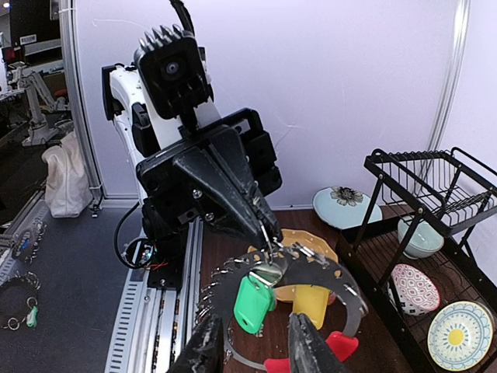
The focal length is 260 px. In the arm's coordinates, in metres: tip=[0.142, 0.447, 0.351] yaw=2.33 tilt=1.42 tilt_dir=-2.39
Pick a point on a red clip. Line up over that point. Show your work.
Red clip: at (342, 345)
Spot straight below the gripper: below the image
Offset right in the image ≈ 0.053 m
Offset up in the image ≈ 0.009 m
Image right, in the arm's axes = (cos(yaw), sin(yaw)) = (cos(2.33), sin(2.33)) = (-0.688, 0.725)
Image up, in the arm's axes = (-sin(yaw), cos(yaw)) = (-0.725, -0.688)
Move = offset right × image right + offset up × image up = 0.053 × (-0.688, 0.725) + 0.009 × (-0.725, -0.688) = (-0.043, 0.032) m
Target = tip + move = (0.142, 0.447) + (-0.043, 0.032) = (0.099, 0.479) m
Distance to move = √((-0.043)² + 0.032²) = 0.054 m
Already lined up (within 0.02 m)? 0.054 ≥ 0.02, so no
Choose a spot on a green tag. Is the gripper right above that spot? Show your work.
Green tag: at (256, 299)
Spot straight below the gripper: below the image
Offset right in the image ≈ 0.001 m
Offset up in the image ≈ 0.026 m
Image right, in the arm's axes = (cos(yaw), sin(yaw)) = (cos(2.33), sin(2.33)) = (-0.688, 0.725)
Image up, in the arm's axes = (-sin(yaw), cos(yaw)) = (-0.725, -0.688)
Move = offset right × image right + offset up × image up = 0.001 × (-0.688, 0.725) + 0.026 × (-0.725, -0.688) = (-0.020, -0.017) m
Target = tip + move = (0.142, 0.447) + (-0.020, -0.017) = (0.122, 0.430) m
Distance to move = √((-0.020)² + (-0.017)²) = 0.026 m
Lined up (within 0.02 m)? 0.026 ≥ 0.02, so no
